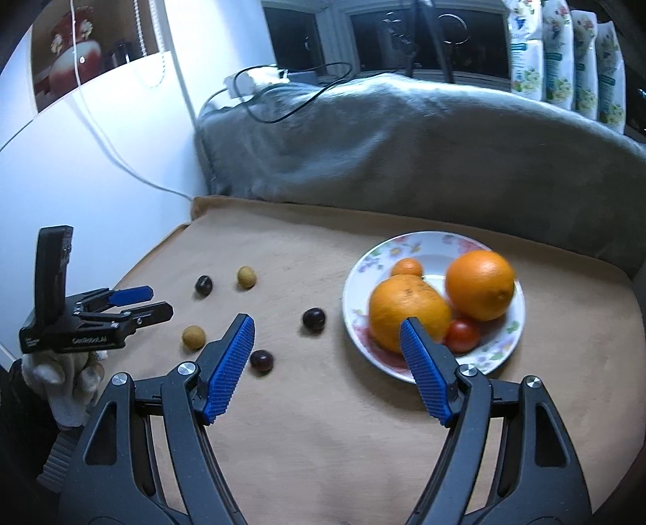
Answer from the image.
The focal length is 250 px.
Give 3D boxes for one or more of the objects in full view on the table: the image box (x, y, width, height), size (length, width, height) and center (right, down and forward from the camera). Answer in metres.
- black olive: [302, 308, 24, 25], [0.021, 0.016, 0.017], [-0.008, 0.059, 0.243] m

